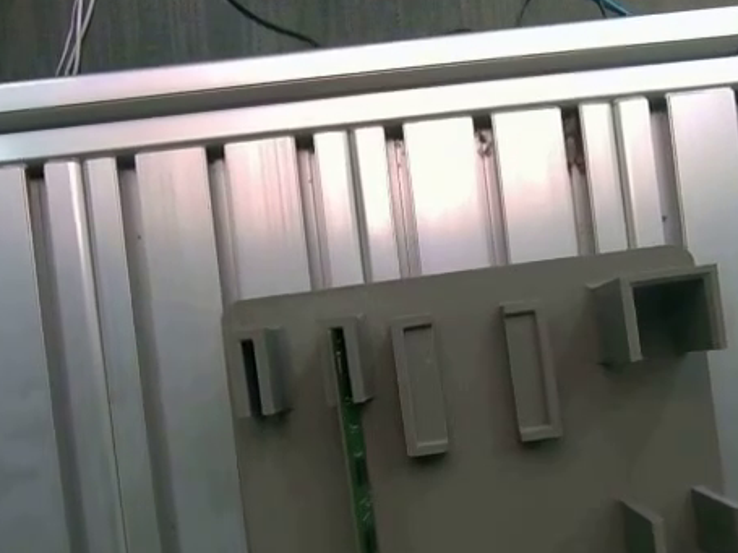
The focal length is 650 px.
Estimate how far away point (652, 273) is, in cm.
24.1
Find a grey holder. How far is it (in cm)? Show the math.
Pixel: (651, 315)
Edges: (597, 324), (721, 305)
Size in pixels = √((721 − 597)² + (324 − 305)²) = 125 px
Actual size ≈ 4.8 cm
Depth = focal length × actual size ÷ size in pixels = 650 × 4.8 ÷ 125 = 25.0 cm
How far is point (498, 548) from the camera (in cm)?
27.7
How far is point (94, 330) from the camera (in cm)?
28.3
